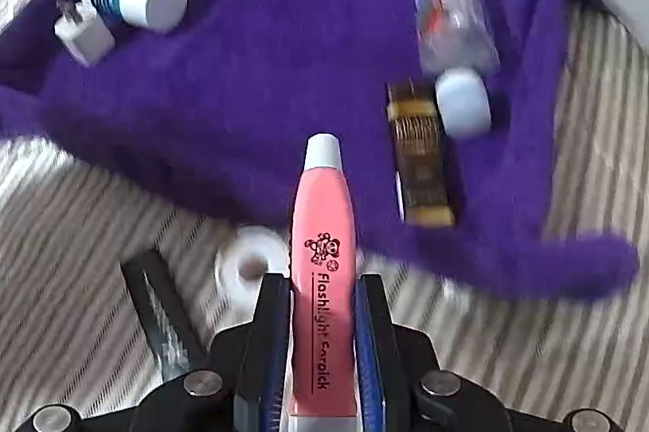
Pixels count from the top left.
**is the cap located at (459,92) thinner than 0.01m across**
no

**Next: the towel located at (207,114) or the cap located at (459,92), which is closer to the camera?**
cap

